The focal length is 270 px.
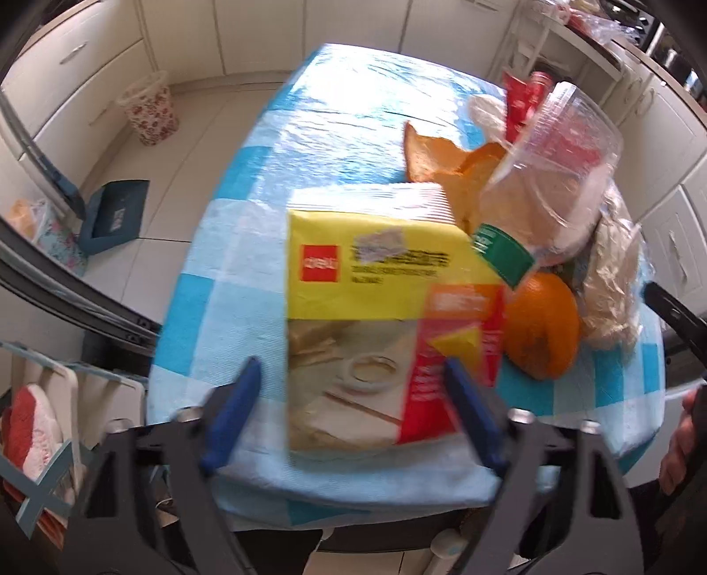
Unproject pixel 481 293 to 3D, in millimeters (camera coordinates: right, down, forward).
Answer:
(61, 3, 118)

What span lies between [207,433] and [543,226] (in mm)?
176

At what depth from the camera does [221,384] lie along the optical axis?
12.2 cm

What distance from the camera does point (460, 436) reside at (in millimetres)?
124

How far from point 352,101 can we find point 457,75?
0.21 metres

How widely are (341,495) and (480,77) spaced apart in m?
1.23

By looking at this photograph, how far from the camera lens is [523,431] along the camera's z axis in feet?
0.21

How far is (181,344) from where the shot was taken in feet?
0.41

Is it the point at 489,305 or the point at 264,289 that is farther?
the point at 264,289

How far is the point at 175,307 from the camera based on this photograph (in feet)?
0.43

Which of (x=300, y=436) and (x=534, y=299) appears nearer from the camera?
(x=300, y=436)

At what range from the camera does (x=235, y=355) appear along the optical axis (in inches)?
5.04

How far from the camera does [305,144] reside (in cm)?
18.7

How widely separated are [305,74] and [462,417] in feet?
1.11

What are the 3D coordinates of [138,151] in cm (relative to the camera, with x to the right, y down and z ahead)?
(-80.6, -51.1, 69.3)

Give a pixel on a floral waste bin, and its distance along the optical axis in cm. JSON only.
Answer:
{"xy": [150, 110], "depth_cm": 57.9}

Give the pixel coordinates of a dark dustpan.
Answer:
(117, 217)

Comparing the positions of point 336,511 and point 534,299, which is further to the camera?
point 534,299

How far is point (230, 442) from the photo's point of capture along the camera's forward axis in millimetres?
71

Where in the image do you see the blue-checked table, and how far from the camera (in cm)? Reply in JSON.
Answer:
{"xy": [230, 288], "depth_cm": 14.0}

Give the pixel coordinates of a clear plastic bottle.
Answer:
[552, 176]
